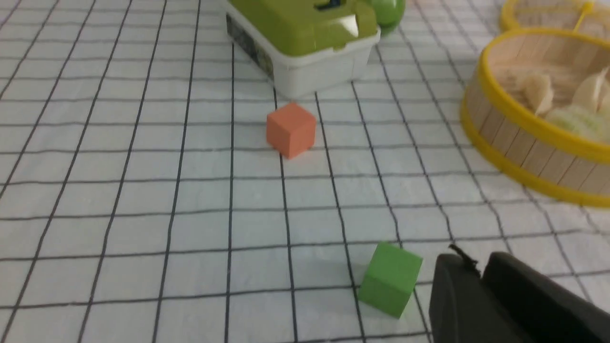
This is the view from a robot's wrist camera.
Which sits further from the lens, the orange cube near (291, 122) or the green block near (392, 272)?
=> The orange cube.
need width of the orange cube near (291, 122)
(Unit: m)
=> 0.053 m.
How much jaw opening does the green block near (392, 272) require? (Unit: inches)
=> 1.3 in.
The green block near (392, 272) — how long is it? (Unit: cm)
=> 4.8 cm.
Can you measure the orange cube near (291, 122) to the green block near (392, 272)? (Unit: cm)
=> 17.8 cm.
